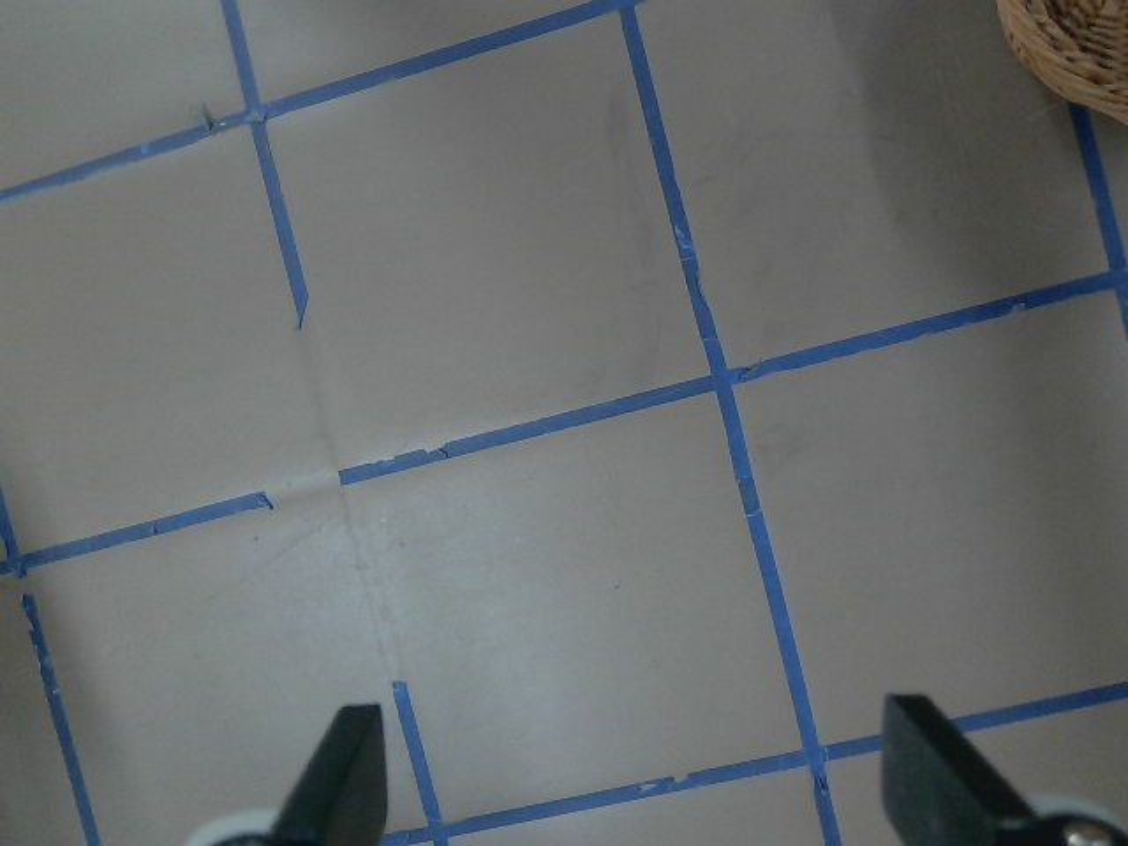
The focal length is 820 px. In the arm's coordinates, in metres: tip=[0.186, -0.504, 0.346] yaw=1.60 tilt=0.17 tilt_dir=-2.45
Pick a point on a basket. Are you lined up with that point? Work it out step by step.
Basket: at (1083, 62)
Where the gripper would land: (648, 527)
Gap right in the picture ≈ 0.220 m
Gap up in the picture ≈ 0.237 m
Picture right, in the arm's axes = (cos(yaw), sin(yaw)) = (cos(1.60), sin(1.60)) = (-0.029, 1.000)
Picture up, in the arm's axes = (-sin(yaw), cos(yaw)) = (-1.000, -0.029)
Move = gap right · picture right + gap up · picture up = 0.220 · (-0.029, 1.000) + 0.237 · (-1.000, -0.029) = (-0.243, 0.213) m
Goal = tip + move = (0.186, -0.504) + (-0.243, 0.213) = (-0.057, -0.291) m
Length of the move = √((-0.243)² + 0.213²) = 0.323 m
Lined up (within 0.02 m)? 0.323 ≥ 0.02, so no
